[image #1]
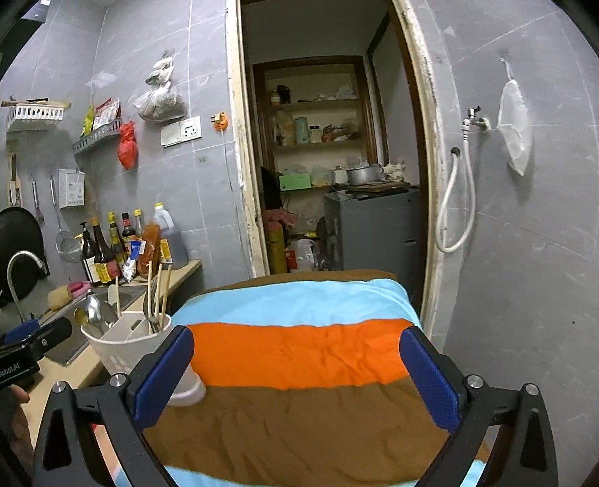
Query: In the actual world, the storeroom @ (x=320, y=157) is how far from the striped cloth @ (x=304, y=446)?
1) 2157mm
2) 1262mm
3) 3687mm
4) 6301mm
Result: 1) 2157mm
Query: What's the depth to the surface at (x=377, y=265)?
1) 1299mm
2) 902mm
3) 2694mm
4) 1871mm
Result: 1) 1299mm
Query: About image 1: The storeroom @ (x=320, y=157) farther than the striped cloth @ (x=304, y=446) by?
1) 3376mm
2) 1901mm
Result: 2) 1901mm
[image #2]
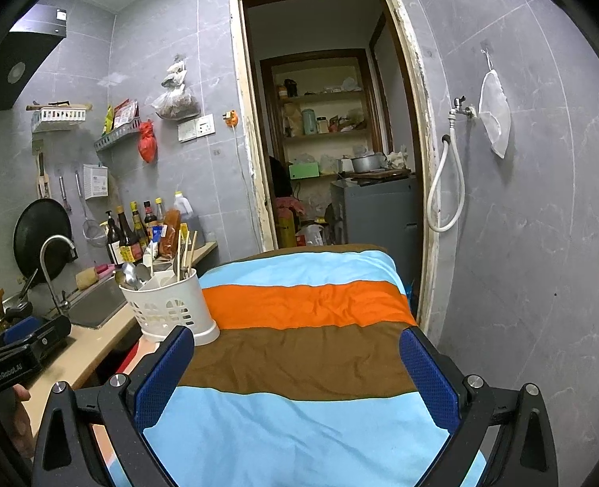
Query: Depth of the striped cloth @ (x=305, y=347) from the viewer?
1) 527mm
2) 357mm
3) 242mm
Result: 2) 357mm
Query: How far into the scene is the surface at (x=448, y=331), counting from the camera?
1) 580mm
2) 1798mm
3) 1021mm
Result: 3) 1021mm
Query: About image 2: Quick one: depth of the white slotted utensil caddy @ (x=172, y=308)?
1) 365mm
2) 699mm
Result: 1) 365mm
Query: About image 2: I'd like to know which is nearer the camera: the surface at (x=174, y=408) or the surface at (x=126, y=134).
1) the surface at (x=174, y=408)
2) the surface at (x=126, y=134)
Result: 1) the surface at (x=174, y=408)
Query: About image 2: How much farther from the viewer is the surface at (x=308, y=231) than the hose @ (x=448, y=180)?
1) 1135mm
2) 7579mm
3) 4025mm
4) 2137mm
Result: 1) 1135mm
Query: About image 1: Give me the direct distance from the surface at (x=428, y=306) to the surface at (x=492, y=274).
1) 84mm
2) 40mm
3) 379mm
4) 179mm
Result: 3) 379mm
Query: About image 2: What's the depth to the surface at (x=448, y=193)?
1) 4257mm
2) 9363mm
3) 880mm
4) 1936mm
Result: 3) 880mm
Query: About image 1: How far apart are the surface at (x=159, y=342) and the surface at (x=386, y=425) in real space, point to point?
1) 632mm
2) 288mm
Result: 2) 288mm
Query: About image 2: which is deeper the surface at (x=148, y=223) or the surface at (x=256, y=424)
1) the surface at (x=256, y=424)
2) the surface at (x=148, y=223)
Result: 2) the surface at (x=148, y=223)
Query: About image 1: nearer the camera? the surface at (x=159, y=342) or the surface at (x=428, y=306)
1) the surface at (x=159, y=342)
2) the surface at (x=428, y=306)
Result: 1) the surface at (x=159, y=342)
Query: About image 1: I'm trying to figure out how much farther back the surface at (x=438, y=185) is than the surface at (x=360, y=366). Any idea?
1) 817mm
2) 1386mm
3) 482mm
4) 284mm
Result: 3) 482mm
